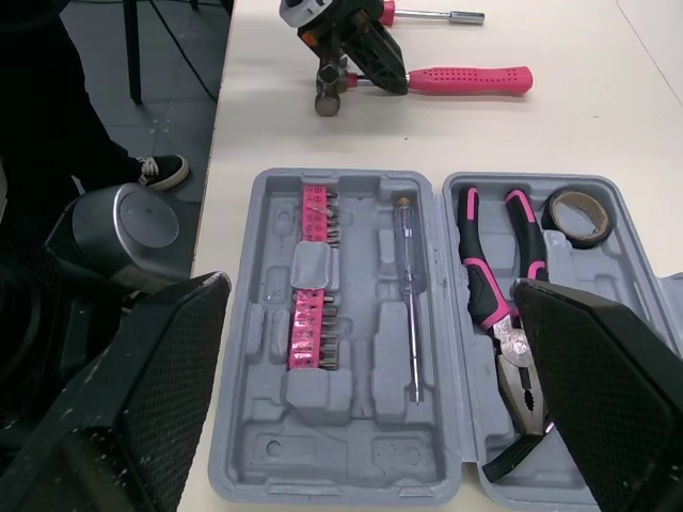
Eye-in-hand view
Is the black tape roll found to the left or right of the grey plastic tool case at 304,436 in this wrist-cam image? right
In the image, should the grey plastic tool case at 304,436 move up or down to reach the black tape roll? up
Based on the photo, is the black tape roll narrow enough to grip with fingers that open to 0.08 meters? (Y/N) Y
